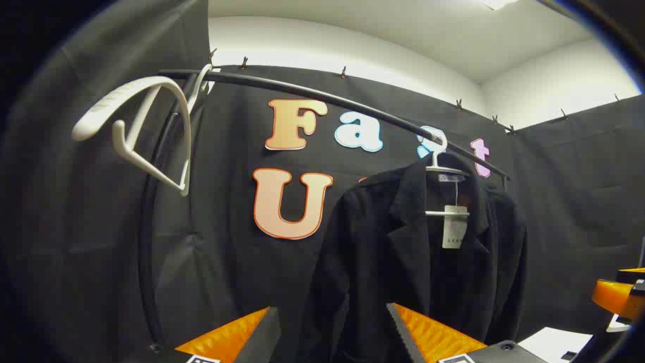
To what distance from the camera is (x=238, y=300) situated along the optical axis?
2.725ft

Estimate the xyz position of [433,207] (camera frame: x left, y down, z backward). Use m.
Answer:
(-0.213, 0.052, -0.395)

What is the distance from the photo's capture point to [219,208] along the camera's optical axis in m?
0.89

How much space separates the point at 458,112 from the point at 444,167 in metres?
1.08

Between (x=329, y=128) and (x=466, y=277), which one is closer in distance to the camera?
(x=466, y=277)

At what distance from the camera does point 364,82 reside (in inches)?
45.46

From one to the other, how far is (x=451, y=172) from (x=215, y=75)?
45.9 cm

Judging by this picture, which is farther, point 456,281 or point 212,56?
point 212,56

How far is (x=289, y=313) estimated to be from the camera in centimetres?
81.2

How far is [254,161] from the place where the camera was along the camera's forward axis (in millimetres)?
951

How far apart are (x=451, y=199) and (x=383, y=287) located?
232mm

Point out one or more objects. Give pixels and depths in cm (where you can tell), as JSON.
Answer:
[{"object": "black clothes rail", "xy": [318, 95], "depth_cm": 33.8}, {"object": "black jacket", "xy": [417, 281], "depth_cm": 32.0}, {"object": "empty white hanger", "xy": [142, 126]}]

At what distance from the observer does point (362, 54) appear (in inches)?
62.19

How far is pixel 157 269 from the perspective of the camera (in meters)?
0.59

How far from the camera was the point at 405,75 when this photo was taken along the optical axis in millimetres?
1617

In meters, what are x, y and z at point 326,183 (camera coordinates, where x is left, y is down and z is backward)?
(-0.017, 0.011, -0.931)

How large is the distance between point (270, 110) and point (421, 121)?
0.78 meters

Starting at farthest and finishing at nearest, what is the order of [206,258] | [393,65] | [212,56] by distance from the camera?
[393,65] > [212,56] > [206,258]
